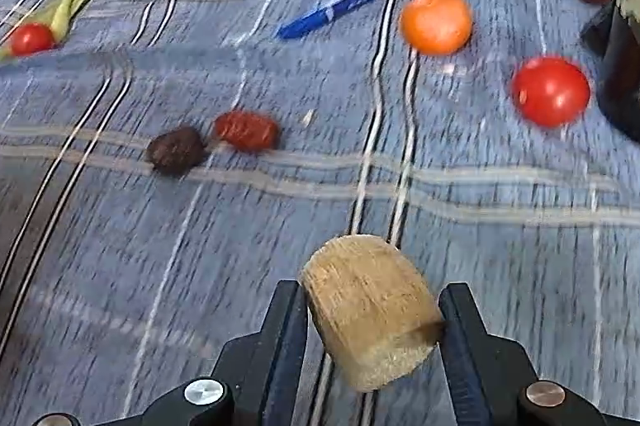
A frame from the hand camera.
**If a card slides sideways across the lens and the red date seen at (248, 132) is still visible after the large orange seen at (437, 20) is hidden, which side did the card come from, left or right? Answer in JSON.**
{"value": "right"}

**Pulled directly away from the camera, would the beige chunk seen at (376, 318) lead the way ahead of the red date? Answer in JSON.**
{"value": "no"}

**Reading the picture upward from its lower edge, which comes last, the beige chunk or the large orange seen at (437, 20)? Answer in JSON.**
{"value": "the large orange"}

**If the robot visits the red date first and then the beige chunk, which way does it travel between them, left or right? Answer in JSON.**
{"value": "right"}

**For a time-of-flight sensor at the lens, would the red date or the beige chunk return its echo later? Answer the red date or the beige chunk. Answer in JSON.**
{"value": "the red date"}

